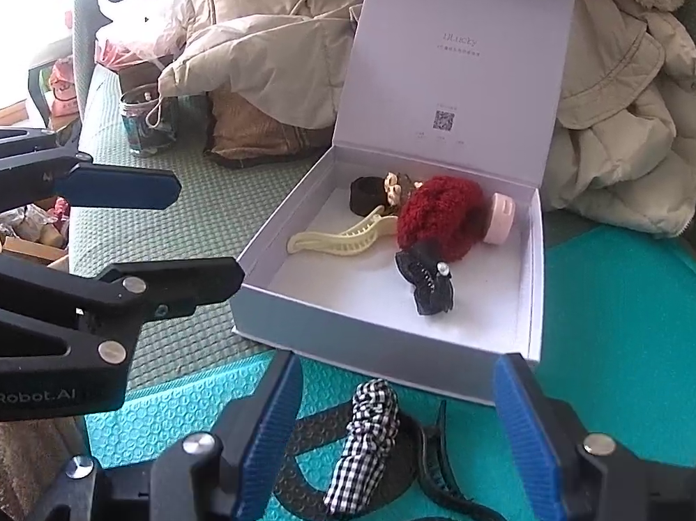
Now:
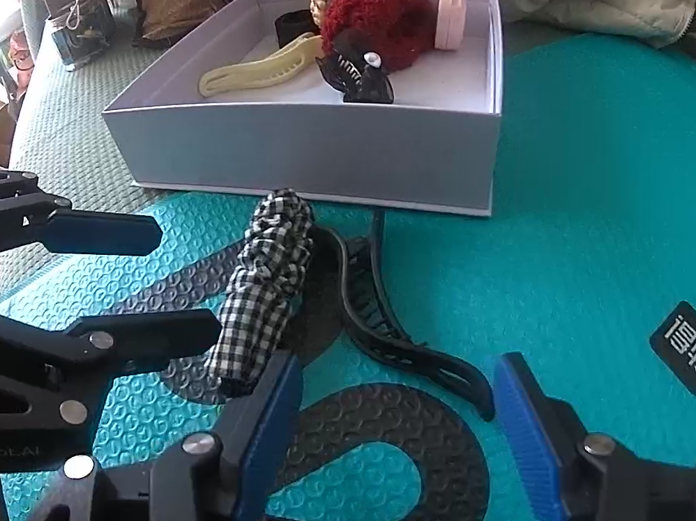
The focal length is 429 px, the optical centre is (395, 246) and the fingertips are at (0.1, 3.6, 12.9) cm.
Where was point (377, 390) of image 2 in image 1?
out of view
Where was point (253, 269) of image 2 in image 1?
[364, 443]
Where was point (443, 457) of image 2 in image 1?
out of view
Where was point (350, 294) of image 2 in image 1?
[427, 462]
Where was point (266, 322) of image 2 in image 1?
[371, 478]
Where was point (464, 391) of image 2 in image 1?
out of view
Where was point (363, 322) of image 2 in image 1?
[436, 483]
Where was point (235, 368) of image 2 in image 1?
[348, 507]
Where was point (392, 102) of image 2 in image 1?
[454, 312]
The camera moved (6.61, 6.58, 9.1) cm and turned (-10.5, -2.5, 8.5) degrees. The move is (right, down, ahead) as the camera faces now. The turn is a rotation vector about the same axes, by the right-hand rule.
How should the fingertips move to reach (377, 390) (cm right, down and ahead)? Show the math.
In image 1: out of view, so can't triangulate
Depth ≈ 16.7 cm
Right of the camera ≈ -0.7 cm
Down from the camera ≈ 5.8 cm
Offset = (right, down, depth) − fingertips = (-0.7, 5.8, 16.7) − (0.1, 3.6, 12.9) = (-0.8, 2.2, 3.8) cm
Between the fingers? no
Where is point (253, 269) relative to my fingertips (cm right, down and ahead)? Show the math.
In image 1: (364, 443)
Lens distortion: large, but it has little effect on this depth
With the camera's turn undone = (364, 443) rotated by (10.5, 2.5, -8.5) degrees = (406, 355)
Parallax in x = 406 − 253 = 153 px
Pixels from centre = 406 − 395 = 11 px
Depth = (focal length × move right − pixels from centre × move ahead) ÷ parallax = (429 × 6.61 − 11 × 9.1) ÷ 153 = (2835.69 − 100.1) ÷ 153 = 2735.59 ÷ 153 = 17.9 cm
Right of the camera ≈ -6.2 cm
Down from the camera ≈ 1.0 cm
Offset = (right, down, depth) − fingertips = (-6.2, 1.0, 17.9) − (0.1, 3.6, 12.9) = (-6.3, -2.6, 5.0) cm
Between the fingers? no
